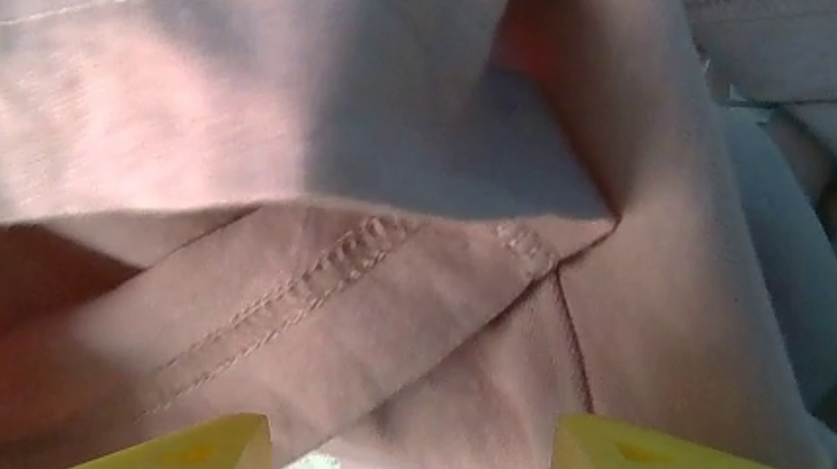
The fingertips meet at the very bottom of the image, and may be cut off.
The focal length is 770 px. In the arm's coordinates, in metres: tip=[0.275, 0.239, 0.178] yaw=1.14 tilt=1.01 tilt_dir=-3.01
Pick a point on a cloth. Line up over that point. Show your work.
Cloth: at (411, 146)
Spot straight below the gripper: (792, 439)
Offset right in the image ≈ 0.020 m (as if seen from straight overhead; perspective puts the point's pixel left of the landing spot)
Offset up in the image ≈ 0.028 m
Image right, in the arm's axes = (cos(yaw), sin(yaw)) = (cos(1.14), sin(1.14)) = (0.418, 0.909)
Image up, in the arm's axes = (-sin(yaw), cos(yaw)) = (-0.909, 0.418)
Move = offset right × image right + offset up × image up = 0.020 × (0.418, 0.909) + 0.028 × (-0.909, 0.418) = (-0.017, 0.030) m
Goal = tip + move = (0.275, 0.239) + (-0.017, 0.030) = (0.258, 0.269) m
Length of the move = √((-0.017)² + 0.030²) = 0.034 m
Lined up to begin with (within 0.02 m)? 0.034 ≥ 0.02, so no
